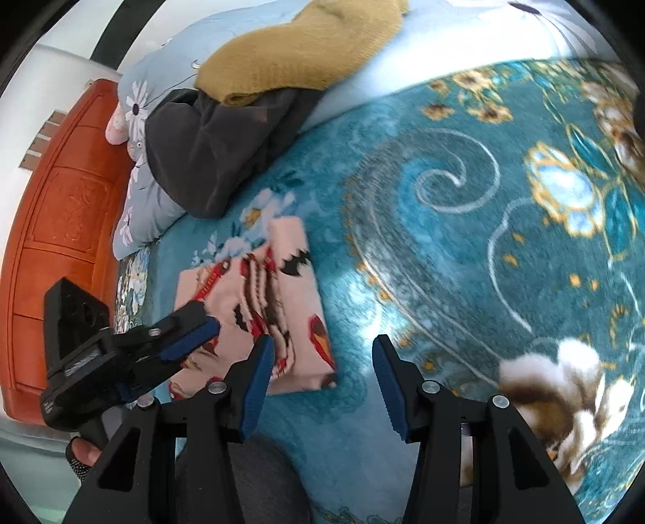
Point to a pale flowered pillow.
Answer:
(137, 101)

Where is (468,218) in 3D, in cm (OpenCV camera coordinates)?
(10.7, -4.2, 15.6)

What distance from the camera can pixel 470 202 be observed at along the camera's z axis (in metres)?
0.156

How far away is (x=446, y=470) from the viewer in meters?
0.041

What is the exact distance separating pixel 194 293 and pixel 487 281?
1.061 ft

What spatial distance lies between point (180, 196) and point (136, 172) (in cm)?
47.5

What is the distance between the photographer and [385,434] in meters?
0.162

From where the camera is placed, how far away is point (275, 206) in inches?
10.64

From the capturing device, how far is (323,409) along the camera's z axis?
0.194 metres

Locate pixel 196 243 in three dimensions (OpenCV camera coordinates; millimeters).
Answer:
(-207, -55, 375)

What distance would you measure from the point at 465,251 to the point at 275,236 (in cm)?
16.2

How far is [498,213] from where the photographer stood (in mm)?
143

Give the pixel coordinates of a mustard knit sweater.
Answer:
(298,57)

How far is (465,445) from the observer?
0.123m

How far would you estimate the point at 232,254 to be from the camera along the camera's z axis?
304 millimetres

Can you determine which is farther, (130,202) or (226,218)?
(130,202)

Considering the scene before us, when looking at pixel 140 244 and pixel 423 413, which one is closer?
pixel 423 413

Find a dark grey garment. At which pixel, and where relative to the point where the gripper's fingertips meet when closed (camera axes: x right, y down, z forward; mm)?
(210, 161), offset (-148, -188, 151)

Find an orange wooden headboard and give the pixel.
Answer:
(65,210)

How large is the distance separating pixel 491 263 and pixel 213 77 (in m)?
0.340
